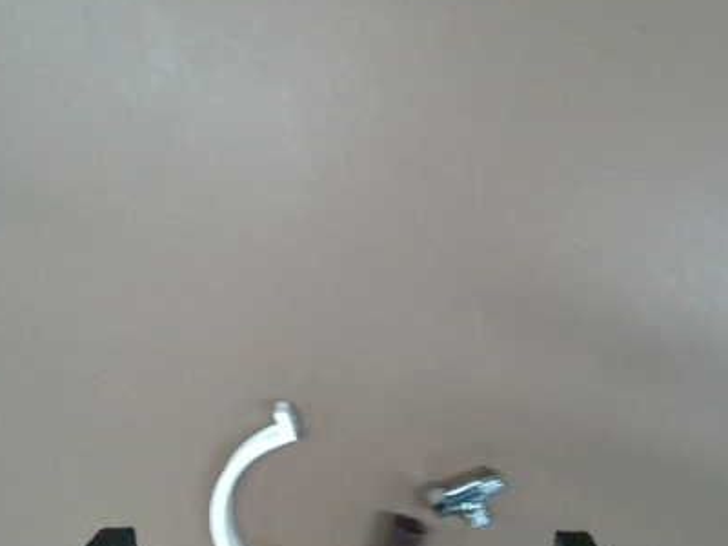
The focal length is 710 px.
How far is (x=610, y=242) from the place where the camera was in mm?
555

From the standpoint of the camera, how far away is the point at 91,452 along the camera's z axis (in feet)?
1.954

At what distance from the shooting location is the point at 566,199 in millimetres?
553

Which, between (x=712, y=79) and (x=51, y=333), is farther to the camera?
(x=51, y=333)

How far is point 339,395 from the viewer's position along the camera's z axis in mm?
581

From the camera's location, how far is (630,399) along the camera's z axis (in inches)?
22.44

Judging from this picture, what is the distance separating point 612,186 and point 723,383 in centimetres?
18.9

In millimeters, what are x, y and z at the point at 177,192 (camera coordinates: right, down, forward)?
(-147, -63, 565)

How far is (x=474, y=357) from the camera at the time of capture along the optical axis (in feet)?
1.876

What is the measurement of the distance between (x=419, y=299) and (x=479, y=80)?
0.577ft

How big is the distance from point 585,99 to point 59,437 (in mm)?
509

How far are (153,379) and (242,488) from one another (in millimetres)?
119

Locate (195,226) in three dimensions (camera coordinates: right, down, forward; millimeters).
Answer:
(-133, -36, 568)

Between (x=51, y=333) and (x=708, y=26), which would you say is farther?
(x=51, y=333)

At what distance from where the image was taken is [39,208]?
1.876 ft

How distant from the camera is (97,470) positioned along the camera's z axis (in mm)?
597

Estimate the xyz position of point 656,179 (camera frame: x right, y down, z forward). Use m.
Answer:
(0.230, -0.073, 0.548)

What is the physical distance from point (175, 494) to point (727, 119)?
54.1cm

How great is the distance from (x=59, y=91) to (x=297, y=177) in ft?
0.642

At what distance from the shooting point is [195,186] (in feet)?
1.852
